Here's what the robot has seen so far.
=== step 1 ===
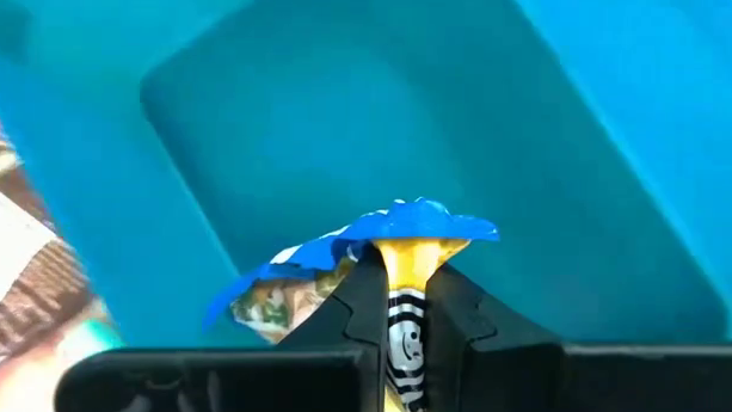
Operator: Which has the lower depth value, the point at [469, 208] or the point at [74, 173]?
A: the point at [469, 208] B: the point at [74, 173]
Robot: B
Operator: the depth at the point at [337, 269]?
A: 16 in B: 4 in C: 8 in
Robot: B
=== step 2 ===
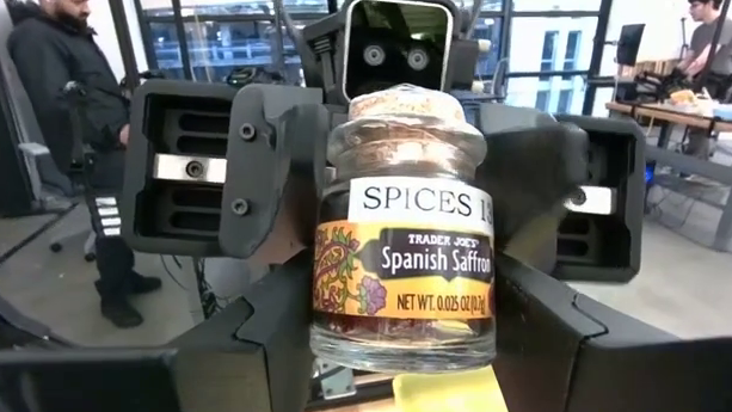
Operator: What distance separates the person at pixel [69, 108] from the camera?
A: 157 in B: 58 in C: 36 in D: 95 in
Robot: B
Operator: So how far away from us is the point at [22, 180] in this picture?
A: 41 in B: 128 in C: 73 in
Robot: B
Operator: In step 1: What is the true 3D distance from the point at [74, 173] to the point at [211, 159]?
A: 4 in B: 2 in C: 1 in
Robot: B
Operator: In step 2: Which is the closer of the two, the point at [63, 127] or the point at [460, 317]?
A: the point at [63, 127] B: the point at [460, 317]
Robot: B
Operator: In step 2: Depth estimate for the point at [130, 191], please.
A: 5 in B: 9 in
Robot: A
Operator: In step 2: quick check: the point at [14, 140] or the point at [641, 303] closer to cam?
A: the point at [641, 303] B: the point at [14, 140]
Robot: A
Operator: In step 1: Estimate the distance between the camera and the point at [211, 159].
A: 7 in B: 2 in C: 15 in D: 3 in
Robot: A
